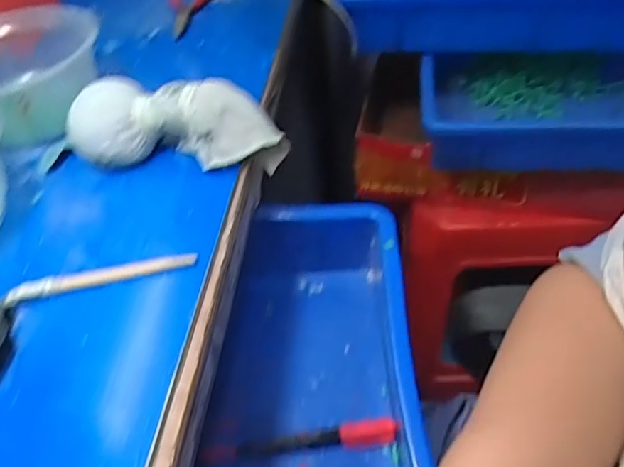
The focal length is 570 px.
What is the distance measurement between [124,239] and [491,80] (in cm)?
53.6

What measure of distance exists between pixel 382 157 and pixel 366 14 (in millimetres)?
171

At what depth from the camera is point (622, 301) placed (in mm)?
303

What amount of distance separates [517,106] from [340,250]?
358mm

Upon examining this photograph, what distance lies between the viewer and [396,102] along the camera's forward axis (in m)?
0.892

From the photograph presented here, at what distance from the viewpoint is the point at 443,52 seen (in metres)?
0.673

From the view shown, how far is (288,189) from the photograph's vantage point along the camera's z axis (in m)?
1.084

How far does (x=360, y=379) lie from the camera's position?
0.448 meters

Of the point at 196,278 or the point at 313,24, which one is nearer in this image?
the point at 196,278

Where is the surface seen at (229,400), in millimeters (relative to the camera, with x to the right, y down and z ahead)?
(-61, 124, 421)

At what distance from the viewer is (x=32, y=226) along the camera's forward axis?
383mm

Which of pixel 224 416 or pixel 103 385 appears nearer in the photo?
pixel 103 385

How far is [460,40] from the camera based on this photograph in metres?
0.647

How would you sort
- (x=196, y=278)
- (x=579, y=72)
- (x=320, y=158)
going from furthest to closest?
(x=320, y=158), (x=579, y=72), (x=196, y=278)

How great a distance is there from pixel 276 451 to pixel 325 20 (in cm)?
47.0

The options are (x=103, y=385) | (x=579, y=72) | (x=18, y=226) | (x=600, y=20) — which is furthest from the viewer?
(x=579, y=72)

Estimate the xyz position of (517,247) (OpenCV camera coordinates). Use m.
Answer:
(0.266, 0.018, 0.736)

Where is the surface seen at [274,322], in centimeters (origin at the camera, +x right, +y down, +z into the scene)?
(-3.1, 7.3, 46.9)

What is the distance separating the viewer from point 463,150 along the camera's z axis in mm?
603

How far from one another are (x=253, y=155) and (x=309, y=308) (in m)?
0.153

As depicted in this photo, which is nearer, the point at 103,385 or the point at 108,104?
the point at 103,385

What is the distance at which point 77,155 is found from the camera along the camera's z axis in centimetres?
41.0

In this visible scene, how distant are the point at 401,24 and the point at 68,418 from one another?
1.727ft
